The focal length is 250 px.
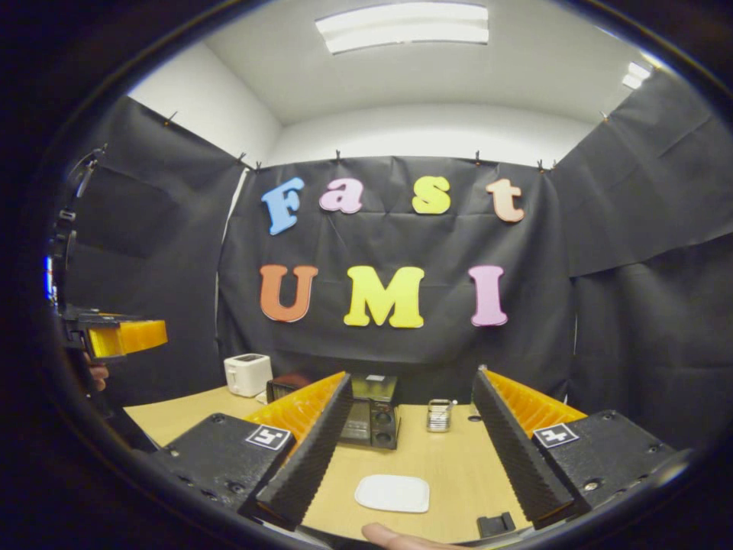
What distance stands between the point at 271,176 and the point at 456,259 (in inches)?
49.40

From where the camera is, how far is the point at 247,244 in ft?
4.226

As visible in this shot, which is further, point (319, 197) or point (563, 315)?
point (319, 197)

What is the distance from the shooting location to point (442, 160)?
1.253 meters

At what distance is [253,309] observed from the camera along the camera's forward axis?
1188mm

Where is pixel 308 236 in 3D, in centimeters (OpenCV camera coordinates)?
(-31.3, -22.8, 126.0)

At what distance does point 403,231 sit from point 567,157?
108.7cm

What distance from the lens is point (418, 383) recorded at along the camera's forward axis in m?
0.955

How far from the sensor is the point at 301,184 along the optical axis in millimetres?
1335

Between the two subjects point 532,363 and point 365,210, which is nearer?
point 532,363

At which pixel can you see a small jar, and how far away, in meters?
(439, 415), 0.613 meters

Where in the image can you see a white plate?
(392, 494)

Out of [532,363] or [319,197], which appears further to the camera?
[319,197]

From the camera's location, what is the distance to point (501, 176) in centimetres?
115.7

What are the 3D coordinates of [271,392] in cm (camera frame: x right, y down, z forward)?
(-29.7, 38.1, 61.1)

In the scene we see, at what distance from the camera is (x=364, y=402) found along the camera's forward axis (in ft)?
1.733

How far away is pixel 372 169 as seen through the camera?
4.304ft

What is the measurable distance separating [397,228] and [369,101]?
5.980 ft

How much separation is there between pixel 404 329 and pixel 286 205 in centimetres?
98.5
